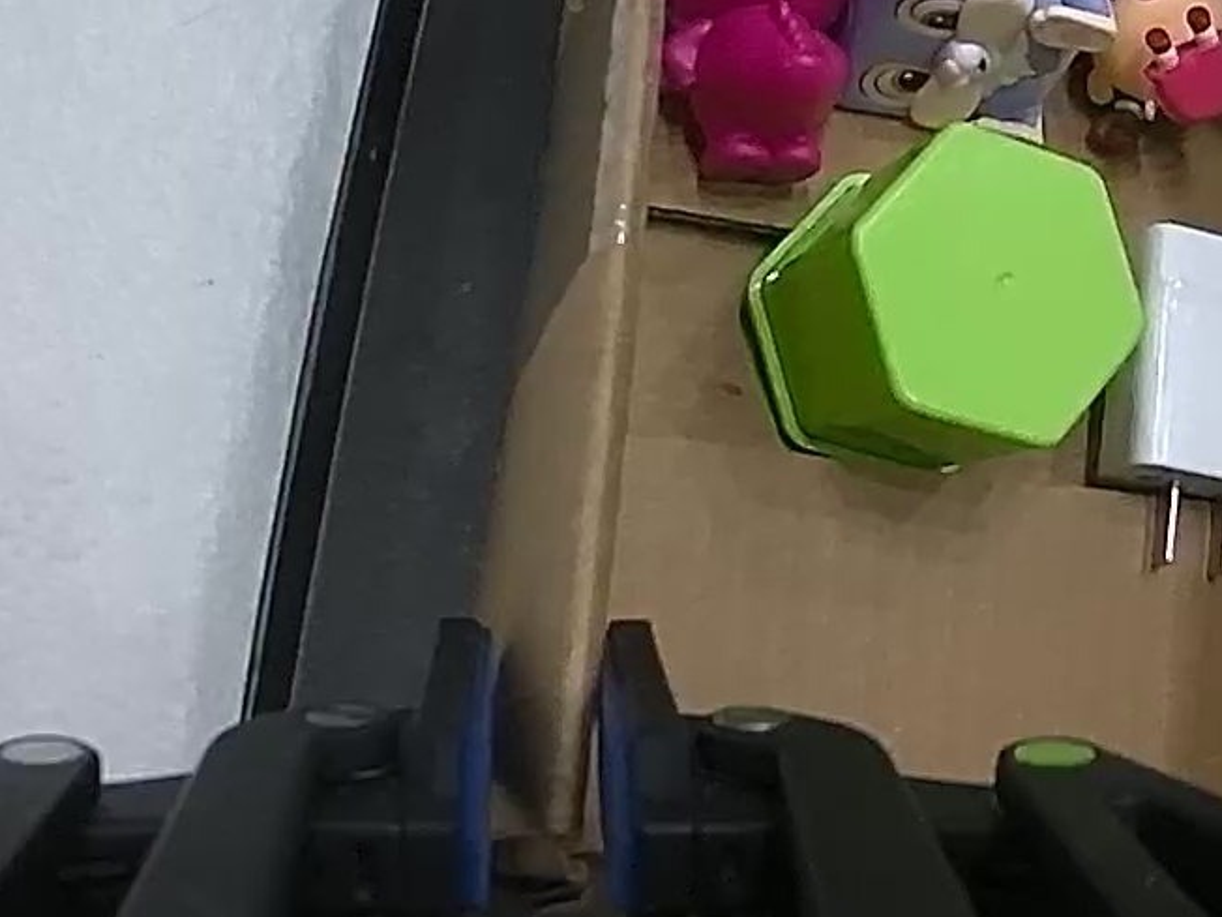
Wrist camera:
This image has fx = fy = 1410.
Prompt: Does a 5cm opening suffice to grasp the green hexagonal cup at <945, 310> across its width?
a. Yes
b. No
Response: b. No

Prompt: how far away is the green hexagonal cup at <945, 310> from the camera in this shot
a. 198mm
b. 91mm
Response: a. 198mm

